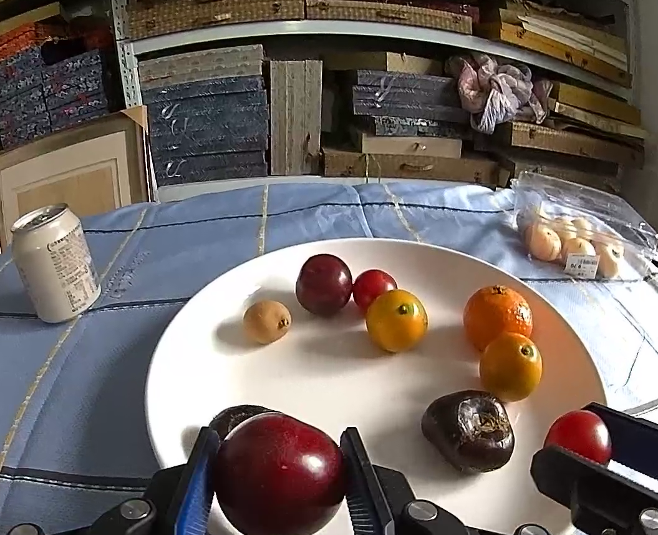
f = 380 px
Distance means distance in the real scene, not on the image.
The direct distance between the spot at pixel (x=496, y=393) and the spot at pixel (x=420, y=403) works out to 4.4 centimeters.
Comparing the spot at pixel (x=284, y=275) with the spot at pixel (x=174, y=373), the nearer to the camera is the spot at pixel (x=174, y=373).
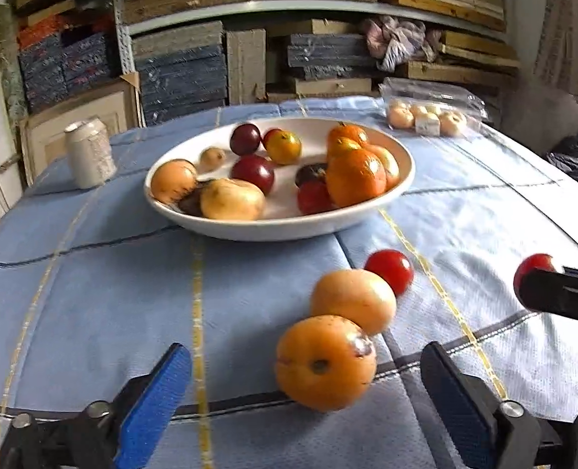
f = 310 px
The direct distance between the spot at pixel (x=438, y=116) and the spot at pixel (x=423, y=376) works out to 48.8 centimeters.
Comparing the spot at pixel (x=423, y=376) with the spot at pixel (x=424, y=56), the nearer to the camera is the spot at pixel (x=423, y=376).
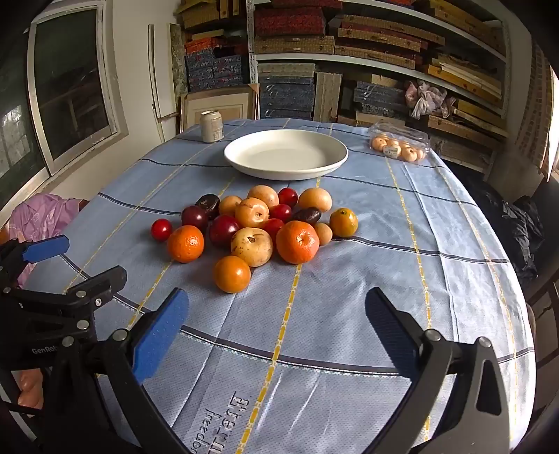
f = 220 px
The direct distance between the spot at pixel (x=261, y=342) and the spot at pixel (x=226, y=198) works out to 20.3 centimeters.
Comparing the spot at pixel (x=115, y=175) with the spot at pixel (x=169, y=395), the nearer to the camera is the spot at pixel (x=169, y=395).
